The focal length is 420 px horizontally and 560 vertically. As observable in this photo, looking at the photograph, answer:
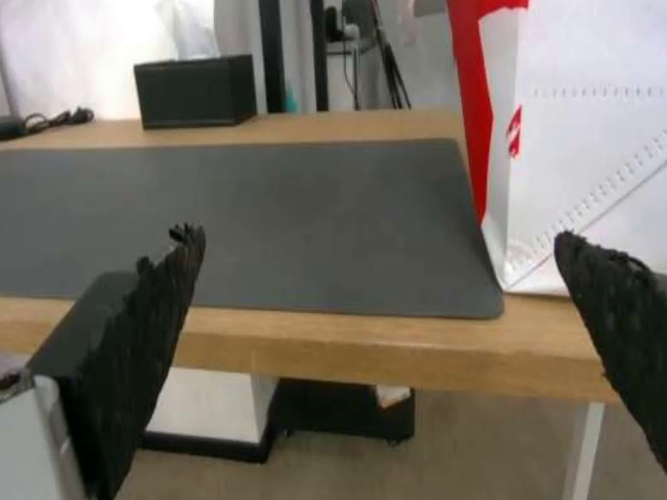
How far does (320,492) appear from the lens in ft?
3.784

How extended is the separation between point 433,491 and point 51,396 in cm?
120.2

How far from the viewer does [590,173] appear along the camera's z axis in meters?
0.225

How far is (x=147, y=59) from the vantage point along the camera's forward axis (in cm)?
94.1

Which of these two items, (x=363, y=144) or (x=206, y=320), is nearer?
(x=206, y=320)

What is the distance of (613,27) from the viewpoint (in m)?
0.207

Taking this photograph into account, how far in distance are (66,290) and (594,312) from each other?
14.24 inches

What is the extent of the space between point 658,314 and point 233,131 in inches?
29.53

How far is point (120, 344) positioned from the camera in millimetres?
87

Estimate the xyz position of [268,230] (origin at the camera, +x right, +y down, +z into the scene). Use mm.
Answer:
(-60, -14, 389)

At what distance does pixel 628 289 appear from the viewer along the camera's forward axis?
96 mm

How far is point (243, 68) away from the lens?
0.847 m

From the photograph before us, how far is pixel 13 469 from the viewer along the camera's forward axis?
63 millimetres

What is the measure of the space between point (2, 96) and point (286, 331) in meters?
1.099

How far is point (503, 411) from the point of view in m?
1.324

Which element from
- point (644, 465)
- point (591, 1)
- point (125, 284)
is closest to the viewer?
point (125, 284)

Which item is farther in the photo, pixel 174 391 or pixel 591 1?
pixel 174 391

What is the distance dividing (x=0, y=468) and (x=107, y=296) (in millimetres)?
34

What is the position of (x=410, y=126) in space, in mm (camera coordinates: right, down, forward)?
(133, -158, 710)

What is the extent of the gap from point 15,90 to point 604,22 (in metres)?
1.244

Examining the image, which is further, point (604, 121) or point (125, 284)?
point (604, 121)

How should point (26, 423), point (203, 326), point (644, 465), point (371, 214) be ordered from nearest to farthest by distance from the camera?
point (26, 423) < point (203, 326) < point (371, 214) < point (644, 465)

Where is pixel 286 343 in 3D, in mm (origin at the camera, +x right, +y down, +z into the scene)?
(-29, 43, 257)
